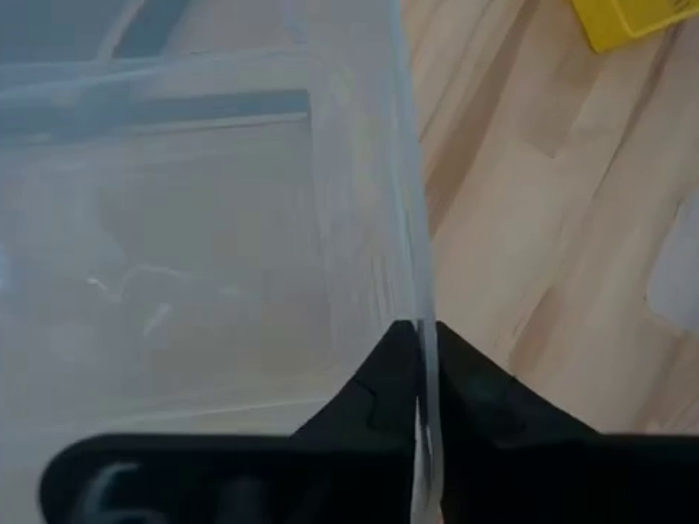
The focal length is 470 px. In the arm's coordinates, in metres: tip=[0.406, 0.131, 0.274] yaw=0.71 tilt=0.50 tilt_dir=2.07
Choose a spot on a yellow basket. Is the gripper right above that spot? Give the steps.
Yellow basket: at (618, 21)
Spot straight below the gripper: (356, 338)
Error right in the picture ≈ 0.208 m
Error up in the picture ≈ 0.256 m
Picture right, in the arm's axes = (cos(yaw), sin(yaw)) = (cos(0.71), sin(0.71)) = (0.758, 0.652)
Picture up, in the arm's axes = (-sin(yaw), cos(yaw)) = (-0.652, 0.758)
Move = error right * picture right + error up * picture up = 0.208 * (0.758, 0.652) + 0.256 * (-0.652, 0.758) = (-0.009, 0.330) m
New position = tip + move = (0.406, 0.131) + (-0.009, 0.330) = (0.397, 0.461) m
Length of the move = sqrt((-0.009)^2 + 0.330^2) = 0.330 m
Lined up (within 0.02 m)? 0.330 >= 0.02, so no
